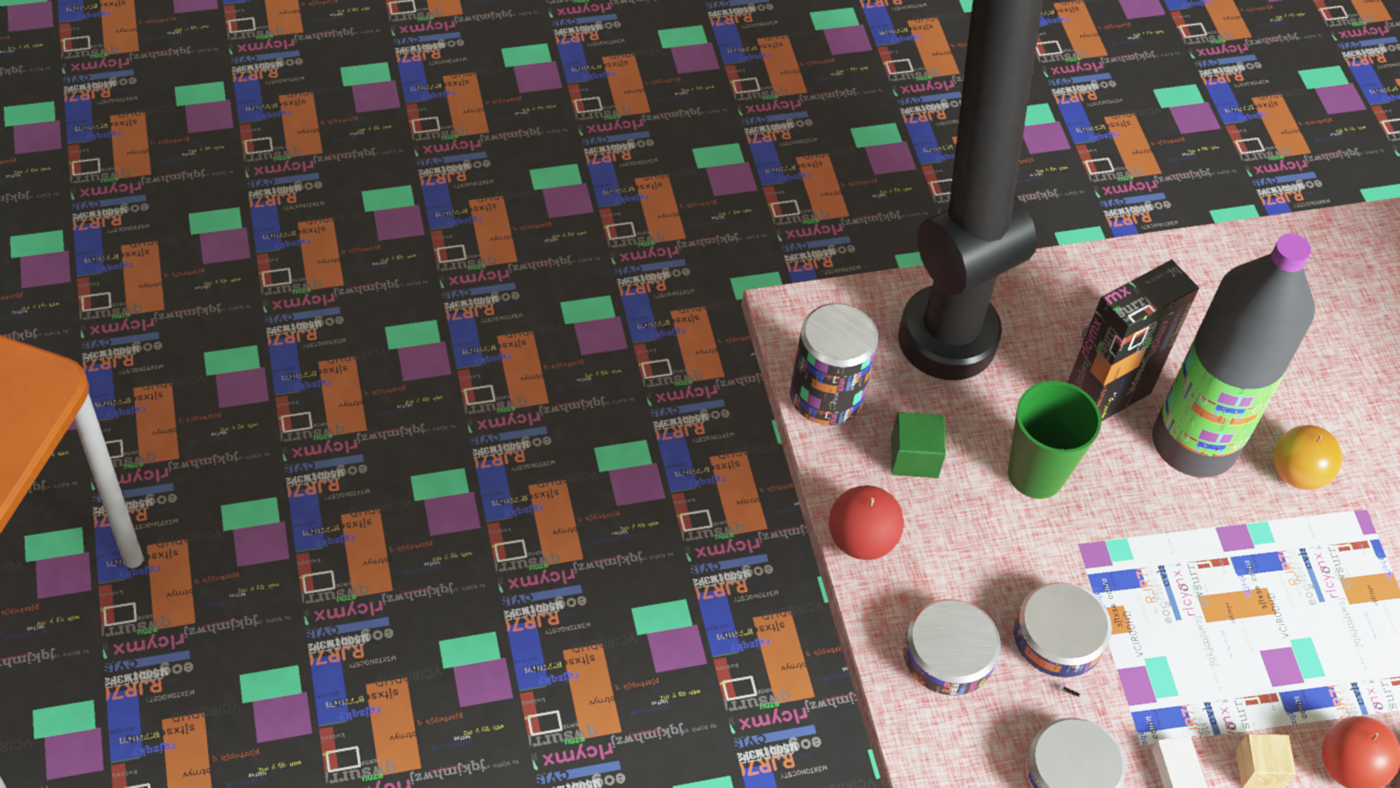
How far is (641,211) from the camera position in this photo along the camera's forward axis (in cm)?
329.6

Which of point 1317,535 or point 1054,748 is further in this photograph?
point 1317,535

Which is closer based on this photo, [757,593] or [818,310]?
[818,310]

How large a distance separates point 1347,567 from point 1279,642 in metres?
0.115

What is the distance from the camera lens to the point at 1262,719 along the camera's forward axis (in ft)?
5.963

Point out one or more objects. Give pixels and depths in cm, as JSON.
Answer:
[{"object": "can", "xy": [951, 647], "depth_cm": 179.8}]

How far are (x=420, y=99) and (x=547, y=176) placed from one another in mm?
273

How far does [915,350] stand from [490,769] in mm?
1054

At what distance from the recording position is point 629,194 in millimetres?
3314

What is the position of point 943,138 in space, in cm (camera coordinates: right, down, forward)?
(41.9, -44.0, 343.1)

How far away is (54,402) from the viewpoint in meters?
2.471

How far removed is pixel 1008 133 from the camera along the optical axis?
1758 millimetres

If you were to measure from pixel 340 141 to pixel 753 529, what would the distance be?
994 mm

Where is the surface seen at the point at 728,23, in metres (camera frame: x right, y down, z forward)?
(0.051, -0.660, 3.550)

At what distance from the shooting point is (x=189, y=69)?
3403 mm

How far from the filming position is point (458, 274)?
3198 millimetres

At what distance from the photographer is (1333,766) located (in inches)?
69.19

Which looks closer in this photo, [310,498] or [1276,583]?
[1276,583]
